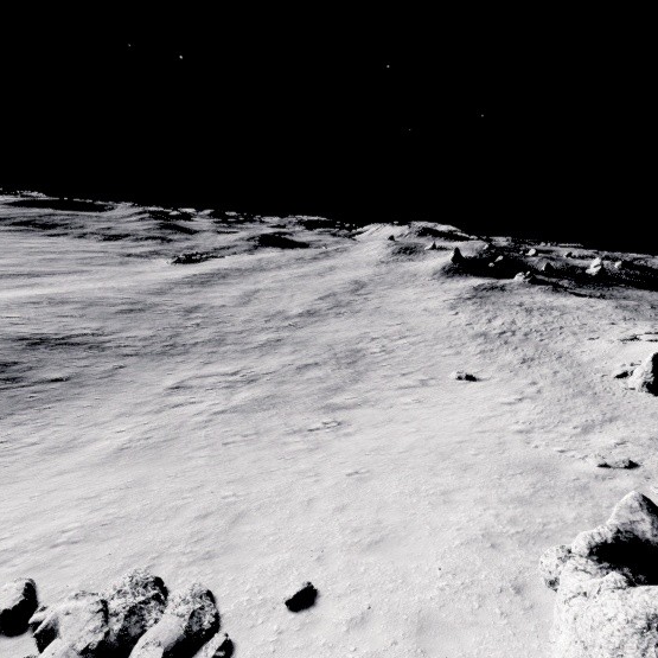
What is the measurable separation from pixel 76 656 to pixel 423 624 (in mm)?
6078

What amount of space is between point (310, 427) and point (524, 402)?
12.5 m

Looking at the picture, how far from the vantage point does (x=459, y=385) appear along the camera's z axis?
85.5 ft

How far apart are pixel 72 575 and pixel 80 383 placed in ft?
66.2

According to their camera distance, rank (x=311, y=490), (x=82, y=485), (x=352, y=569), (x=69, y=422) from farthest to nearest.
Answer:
(x=69, y=422), (x=82, y=485), (x=311, y=490), (x=352, y=569)

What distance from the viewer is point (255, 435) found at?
18435mm

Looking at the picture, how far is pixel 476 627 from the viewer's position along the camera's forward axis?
7.06m

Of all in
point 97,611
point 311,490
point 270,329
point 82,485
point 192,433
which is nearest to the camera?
point 97,611

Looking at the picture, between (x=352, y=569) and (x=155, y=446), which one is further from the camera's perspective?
(x=155, y=446)

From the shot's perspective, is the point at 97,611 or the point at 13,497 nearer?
the point at 97,611

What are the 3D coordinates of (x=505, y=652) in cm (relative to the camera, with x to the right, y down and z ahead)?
(289, 532, 654)

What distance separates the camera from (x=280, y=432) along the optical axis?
18.7 m

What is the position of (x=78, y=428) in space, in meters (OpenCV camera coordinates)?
(-13.37, 5.31, 19.95)

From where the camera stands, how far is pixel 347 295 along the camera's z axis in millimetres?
59759

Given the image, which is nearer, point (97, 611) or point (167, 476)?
point (97, 611)

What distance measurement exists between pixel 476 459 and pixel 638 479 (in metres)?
4.83

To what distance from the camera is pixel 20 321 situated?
3690 cm

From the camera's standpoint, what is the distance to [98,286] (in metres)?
64.8

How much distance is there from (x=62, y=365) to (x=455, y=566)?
99.7 ft

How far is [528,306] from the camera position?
5091 cm

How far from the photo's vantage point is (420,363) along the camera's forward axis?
104 feet

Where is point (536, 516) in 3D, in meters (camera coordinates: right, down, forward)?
(5.62, 5.09, 10.71)

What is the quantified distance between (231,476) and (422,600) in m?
8.47
